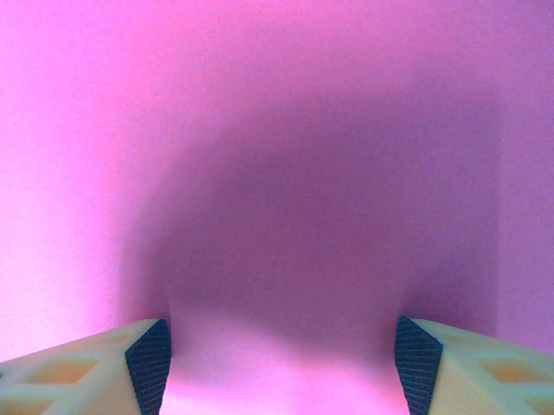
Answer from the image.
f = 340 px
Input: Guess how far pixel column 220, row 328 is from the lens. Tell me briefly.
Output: Measured from the camera, pixel column 220, row 328 is 93 millimeters away.
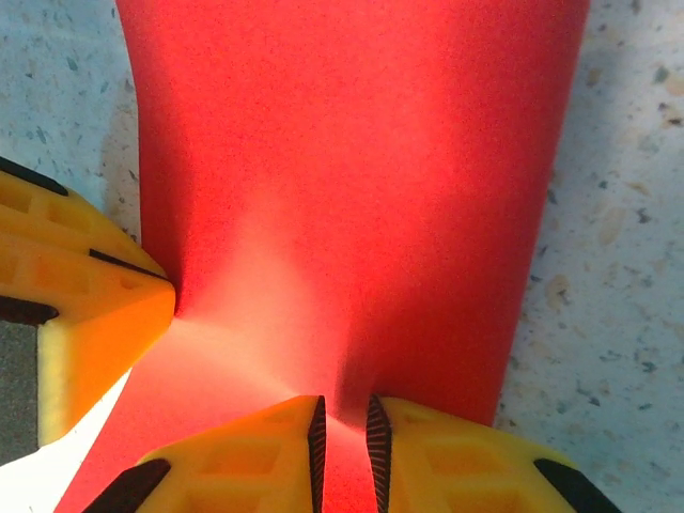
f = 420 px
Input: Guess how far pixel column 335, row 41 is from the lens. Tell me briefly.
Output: Measured from the camera, pixel column 335, row 41 is 74 millimeters away.
